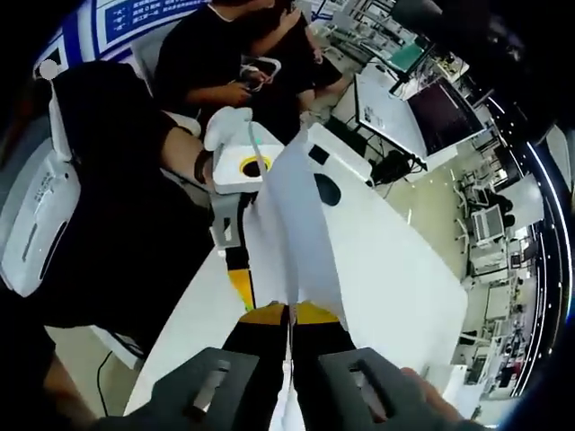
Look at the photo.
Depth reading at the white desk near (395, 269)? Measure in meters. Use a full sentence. The camera sees the white desk near (395, 269) at a depth of 0.465m.
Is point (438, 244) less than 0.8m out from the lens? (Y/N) N
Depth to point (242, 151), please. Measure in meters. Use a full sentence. From where the picture was taken, point (242, 151) is about 0.146m away.
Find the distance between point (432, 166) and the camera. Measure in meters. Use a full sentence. The image puts point (432, 166) at a depth of 1.483m.
